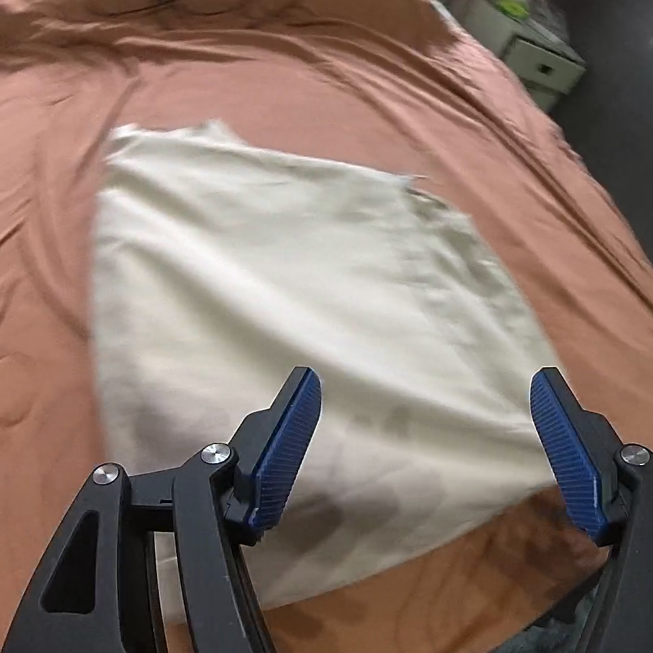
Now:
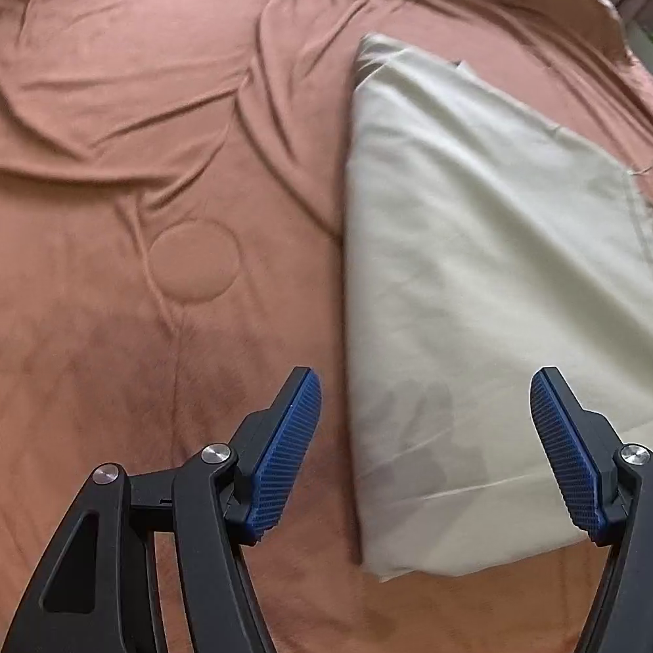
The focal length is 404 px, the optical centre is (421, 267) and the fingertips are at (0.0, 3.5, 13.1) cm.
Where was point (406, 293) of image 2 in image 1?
[119, 394]
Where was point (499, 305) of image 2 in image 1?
[197, 387]
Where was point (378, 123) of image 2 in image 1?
[99, 233]
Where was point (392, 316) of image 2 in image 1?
[114, 416]
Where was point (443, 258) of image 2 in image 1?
[141, 356]
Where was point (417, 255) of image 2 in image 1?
[128, 357]
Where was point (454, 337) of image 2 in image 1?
[159, 426]
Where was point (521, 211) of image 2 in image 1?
[227, 282]
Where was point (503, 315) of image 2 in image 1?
[201, 398]
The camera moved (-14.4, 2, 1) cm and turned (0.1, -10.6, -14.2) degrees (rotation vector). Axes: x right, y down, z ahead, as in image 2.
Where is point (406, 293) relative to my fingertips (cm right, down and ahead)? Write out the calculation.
In image 1: (119, 394)
Lens distortion: too large to triangulate
Depth ≈ 20.5 cm
Right of the camera = (x - centre x) * depth / focal length = (406 - 421) * 20.5 / 404 = -0.8 cm
Down from the camera = (y - centre y) * depth / focal length = (293 - 267) * 20.5 / 404 = 1.3 cm
Offset = (right, down, depth) - fingertips = (-0.8, 1.3, 20.5) - (0.0, 3.5, 13.1) = (-0.8, -2.2, 7.4) cm
If I closed now, would that point be between the fingertips? no
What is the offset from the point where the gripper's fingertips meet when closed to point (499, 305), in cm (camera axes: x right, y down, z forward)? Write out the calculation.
In image 1: (197, 387)
Lens distortion: too large to triangulate
Depth ≈ 21.6 cm
Right of the camera = (x - centre x) * depth / focal length = (499 - 421) * 21.6 / 404 = 4.2 cm
Down from the camera = (y - centre y) * depth / focal length = (305 - 267) * 21.6 / 404 = 2.0 cm
Offset = (right, down, depth) - fingertips = (4.2, 2.0, 21.6) - (0.0, 3.5, 13.1) = (4.2, -1.5, 8.5) cm
If I closed now, would that point be between the fingertips? no
